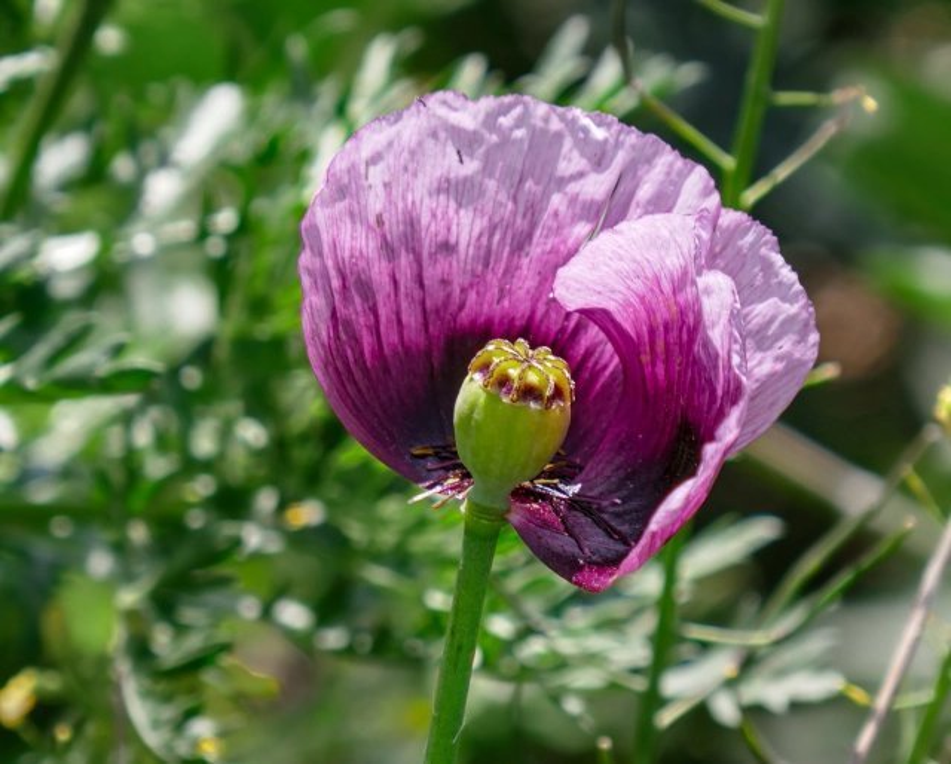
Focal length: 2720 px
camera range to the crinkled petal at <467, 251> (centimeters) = 42.0
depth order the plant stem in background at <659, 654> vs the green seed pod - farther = plant stem in background
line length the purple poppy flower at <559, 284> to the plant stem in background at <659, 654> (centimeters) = 10.9
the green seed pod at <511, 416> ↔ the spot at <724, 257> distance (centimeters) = 4.0
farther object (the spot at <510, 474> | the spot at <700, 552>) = spot at <700, 552>
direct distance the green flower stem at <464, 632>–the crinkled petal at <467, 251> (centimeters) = 6.1
